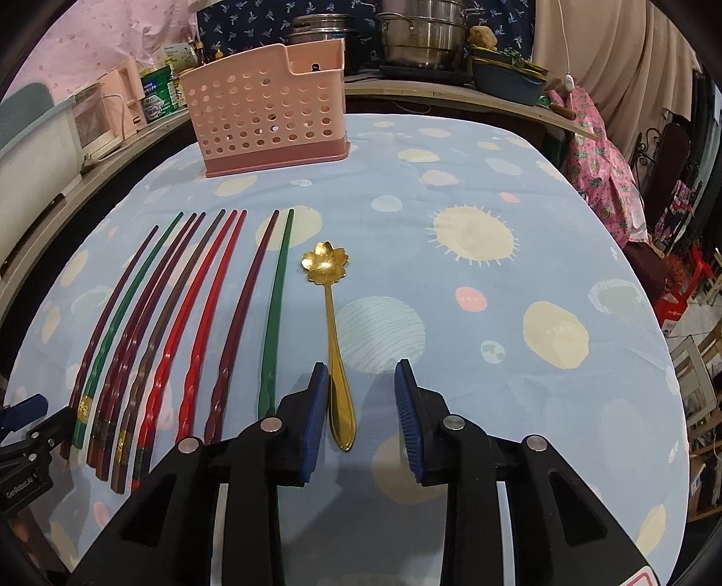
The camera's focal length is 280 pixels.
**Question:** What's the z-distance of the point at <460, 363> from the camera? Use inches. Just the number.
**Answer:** 5.0

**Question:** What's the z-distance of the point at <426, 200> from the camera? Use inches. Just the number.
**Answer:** 8.5

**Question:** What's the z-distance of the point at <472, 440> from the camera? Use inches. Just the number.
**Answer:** 2.7

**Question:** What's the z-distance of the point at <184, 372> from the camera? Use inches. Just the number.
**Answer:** 5.1

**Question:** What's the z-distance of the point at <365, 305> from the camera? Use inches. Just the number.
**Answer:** 6.0

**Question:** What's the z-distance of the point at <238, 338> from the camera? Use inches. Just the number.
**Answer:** 5.6

